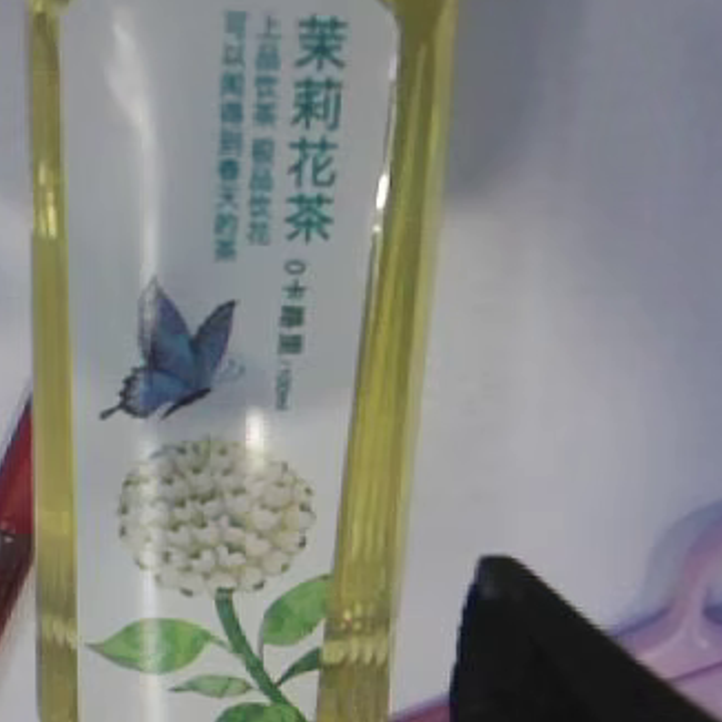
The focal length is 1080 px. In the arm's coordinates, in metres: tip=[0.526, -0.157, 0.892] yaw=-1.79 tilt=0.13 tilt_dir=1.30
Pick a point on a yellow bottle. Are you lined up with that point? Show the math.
Yellow bottle: at (242, 29)
Spot straight below the gripper: (231, 448)
Offset right in the picture: about 0.000 m
Offset up in the picture: about 0.056 m
Picture right, in the arm's axes = (cos(yaw), sin(yaw)) = (cos(-1.79), sin(-1.79)) = (-0.217, -0.976)
Picture up, in the arm's axes = (-sin(yaw), cos(yaw)) = (0.976, -0.217)
Move = offset right * picture right + offset up * picture up = 0.000 * (-0.217, -0.976) + 0.056 * (0.976, -0.217) = (0.055, -0.012) m
New position = tip + move = (0.526, -0.157) + (0.055, -0.012) = (0.581, -0.169) m
Length of the move = sqrt(0.055^2 + (-0.012)^2) = 0.056 m
Lined up (within 0.02 m)? 0.056 >= 0.02, so no
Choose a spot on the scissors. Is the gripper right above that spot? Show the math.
Scissors: at (714, 647)
Spot straight below the gripper: (231, 448)
Offset right in the picture: about 0.093 m
Offset up in the picture: about -0.067 m
Picture right, in the arm's axes = (cos(yaw), sin(yaw)) = (cos(-1.79), sin(-1.79)) = (-0.217, -0.976)
Picture up, in the arm's axes = (-sin(yaw), cos(yaw)) = (0.976, -0.217)
Move = offset right * picture right + offset up * picture up = 0.093 * (-0.217, -0.976) + (-0.067) * (0.976, -0.217) = (-0.086, -0.076) m
New position = tip + move = (0.526, -0.157) + (-0.086, -0.076) = (0.440, -0.233) m
Length of the move = sqrt((-0.086)^2 + (-0.076)^2) = 0.115 m
Lined up (within 0.02 m)? 0.115 >= 0.02, so no
